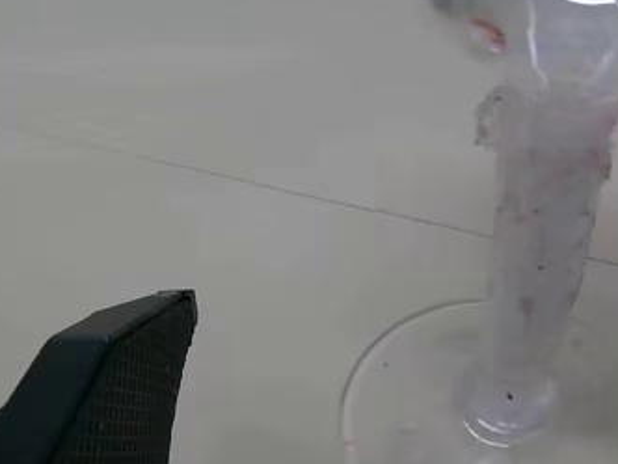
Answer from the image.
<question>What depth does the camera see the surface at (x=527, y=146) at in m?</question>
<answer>0.090</answer>
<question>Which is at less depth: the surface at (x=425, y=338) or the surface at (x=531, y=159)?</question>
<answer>surface at (x=531, y=159)</answer>
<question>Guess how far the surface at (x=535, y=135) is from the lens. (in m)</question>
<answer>0.089</answer>
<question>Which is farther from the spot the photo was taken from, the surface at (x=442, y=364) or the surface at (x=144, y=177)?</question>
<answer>surface at (x=144, y=177)</answer>
